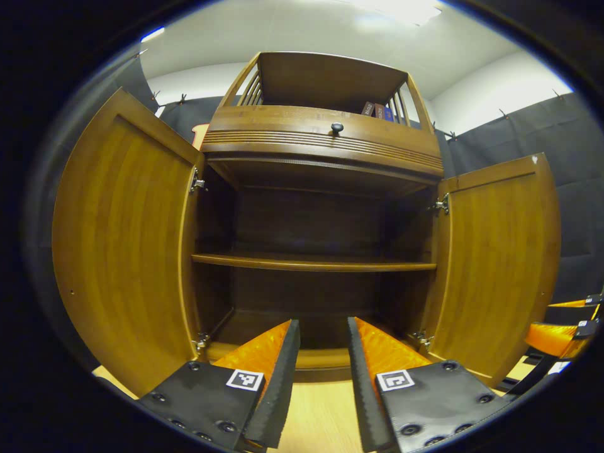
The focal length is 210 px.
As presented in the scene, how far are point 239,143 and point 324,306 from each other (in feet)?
2.29

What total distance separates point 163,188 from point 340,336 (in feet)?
2.12

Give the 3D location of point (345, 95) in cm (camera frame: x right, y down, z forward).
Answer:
(16.9, -65.5, 69.7)

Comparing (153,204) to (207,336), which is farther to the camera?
(207,336)

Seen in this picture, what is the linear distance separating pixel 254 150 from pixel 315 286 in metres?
0.59

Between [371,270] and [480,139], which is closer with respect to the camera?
[371,270]

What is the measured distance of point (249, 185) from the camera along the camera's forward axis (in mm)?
687

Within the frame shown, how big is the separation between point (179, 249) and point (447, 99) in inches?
83.89

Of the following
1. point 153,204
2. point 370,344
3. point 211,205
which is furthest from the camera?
point 211,205

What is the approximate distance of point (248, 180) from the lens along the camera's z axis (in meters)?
0.60

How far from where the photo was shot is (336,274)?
2.444ft

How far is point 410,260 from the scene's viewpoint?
51.2cm

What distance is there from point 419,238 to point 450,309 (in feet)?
0.78

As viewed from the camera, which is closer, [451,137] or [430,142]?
[430,142]

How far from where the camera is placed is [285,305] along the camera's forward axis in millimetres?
727

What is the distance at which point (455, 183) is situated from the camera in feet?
1.06

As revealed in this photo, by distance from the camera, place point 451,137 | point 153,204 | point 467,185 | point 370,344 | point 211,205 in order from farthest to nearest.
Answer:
1. point 451,137
2. point 211,205
3. point 467,185
4. point 153,204
5. point 370,344

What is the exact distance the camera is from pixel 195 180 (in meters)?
0.35

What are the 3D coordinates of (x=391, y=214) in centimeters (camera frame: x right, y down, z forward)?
(31.8, -4.9, 67.0)

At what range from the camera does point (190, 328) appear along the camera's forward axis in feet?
1.04

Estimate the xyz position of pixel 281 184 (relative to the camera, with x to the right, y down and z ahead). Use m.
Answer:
(-0.069, -0.156, 0.650)

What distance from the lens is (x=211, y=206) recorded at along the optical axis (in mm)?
463

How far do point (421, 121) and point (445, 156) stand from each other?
832 millimetres
